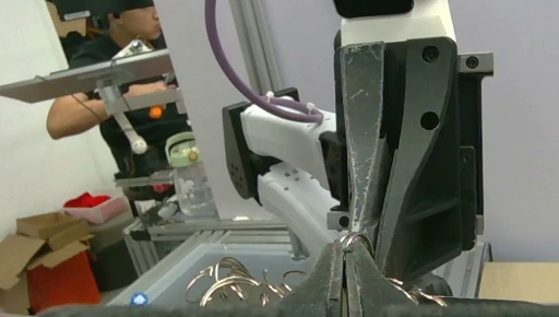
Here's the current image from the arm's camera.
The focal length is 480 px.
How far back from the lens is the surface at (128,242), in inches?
51.6
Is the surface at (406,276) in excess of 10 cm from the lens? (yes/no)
Yes.
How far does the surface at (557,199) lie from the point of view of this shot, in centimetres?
60.7
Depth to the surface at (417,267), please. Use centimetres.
19.2
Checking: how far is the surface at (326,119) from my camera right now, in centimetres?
43.6
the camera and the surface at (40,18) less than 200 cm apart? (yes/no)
No.
